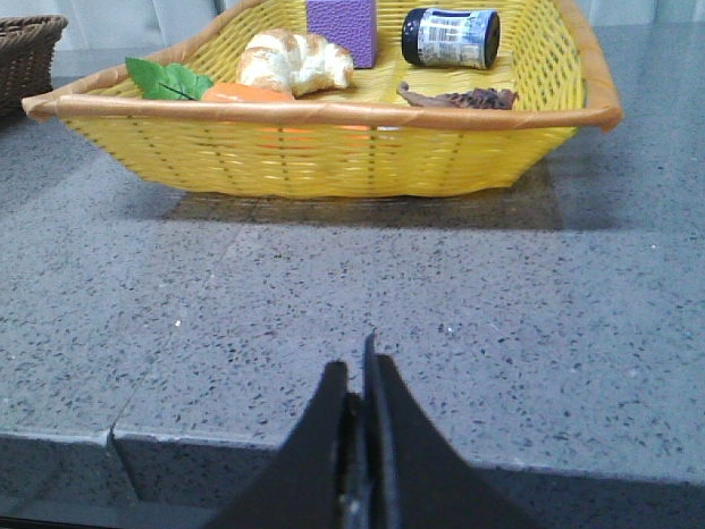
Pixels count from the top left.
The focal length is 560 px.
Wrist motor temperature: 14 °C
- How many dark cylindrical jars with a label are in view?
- One jar
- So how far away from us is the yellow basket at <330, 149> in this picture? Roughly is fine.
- 11 inches.
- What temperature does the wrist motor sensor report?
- 14 °C
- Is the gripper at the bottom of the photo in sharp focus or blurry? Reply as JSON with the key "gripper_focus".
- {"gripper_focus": "blurry"}
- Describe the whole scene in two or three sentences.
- A yellow woven basket with a tan rim sits on a speckled grey stone surface, holding several items including a croissant, a purple block and a dark labelled jar. Part of a dark brown wicker basket shows at the upper left. Dark, blurry gripper fingers reach in from the bottom of the view.
